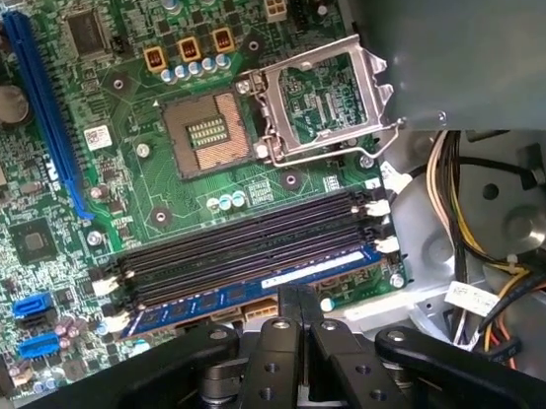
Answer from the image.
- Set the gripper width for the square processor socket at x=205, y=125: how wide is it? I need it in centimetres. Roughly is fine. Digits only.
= 4
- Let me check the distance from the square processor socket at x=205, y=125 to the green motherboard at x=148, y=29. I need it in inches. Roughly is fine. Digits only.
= 2
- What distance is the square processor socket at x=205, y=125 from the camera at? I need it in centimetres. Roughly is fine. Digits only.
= 21
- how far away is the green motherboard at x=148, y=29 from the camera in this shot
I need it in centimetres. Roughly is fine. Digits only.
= 21
